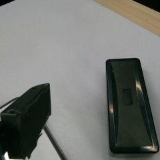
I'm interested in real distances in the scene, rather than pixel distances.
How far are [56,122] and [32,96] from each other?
12.9 centimetres

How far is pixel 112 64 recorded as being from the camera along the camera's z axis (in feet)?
0.66

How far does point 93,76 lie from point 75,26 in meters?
0.14

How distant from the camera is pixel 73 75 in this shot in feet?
0.78

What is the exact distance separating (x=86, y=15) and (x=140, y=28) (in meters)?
0.13

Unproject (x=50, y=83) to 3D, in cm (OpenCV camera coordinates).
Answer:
(-4.7, 0.6, 23.7)

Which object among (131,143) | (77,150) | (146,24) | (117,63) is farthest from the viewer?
(146,24)

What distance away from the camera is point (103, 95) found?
8.21 inches

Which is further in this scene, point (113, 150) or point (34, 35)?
point (34, 35)

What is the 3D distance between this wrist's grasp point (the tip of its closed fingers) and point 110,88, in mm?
73

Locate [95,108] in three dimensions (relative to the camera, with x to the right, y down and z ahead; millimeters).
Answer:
(21, 39, 200)

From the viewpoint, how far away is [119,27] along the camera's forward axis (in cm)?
29.1

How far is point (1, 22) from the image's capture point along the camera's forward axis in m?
0.37

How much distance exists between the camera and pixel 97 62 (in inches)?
9.71

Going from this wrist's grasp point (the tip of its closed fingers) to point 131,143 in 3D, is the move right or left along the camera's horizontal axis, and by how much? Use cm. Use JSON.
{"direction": "right", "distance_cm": 3.3}

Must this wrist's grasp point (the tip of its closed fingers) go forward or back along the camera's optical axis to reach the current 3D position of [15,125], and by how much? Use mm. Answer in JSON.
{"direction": "back", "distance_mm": 48}

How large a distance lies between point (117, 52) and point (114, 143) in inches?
6.31

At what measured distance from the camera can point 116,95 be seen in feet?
0.57

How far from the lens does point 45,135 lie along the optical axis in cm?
18.6

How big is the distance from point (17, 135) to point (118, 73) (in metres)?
0.15

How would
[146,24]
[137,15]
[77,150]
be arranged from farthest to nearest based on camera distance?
[137,15]
[146,24]
[77,150]

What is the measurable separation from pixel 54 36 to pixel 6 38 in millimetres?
107

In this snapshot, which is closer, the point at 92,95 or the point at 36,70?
the point at 92,95

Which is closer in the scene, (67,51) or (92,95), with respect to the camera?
(92,95)

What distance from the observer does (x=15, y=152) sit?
0.07 m

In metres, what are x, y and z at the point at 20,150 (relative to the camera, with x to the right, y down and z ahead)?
(-0.026, 0.030, 0.065)

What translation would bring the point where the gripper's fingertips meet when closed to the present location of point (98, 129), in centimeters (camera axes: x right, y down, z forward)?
(0.4, 5.6, 7.2)
